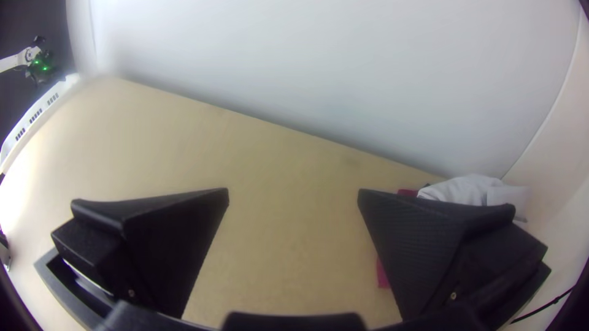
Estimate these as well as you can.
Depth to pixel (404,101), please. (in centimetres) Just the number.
43.9
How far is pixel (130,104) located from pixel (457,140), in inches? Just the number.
34.4
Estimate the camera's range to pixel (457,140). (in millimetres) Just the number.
451
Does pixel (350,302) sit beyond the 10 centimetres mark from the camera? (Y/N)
Y
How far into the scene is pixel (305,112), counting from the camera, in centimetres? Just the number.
53.7
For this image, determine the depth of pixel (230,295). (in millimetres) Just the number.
200
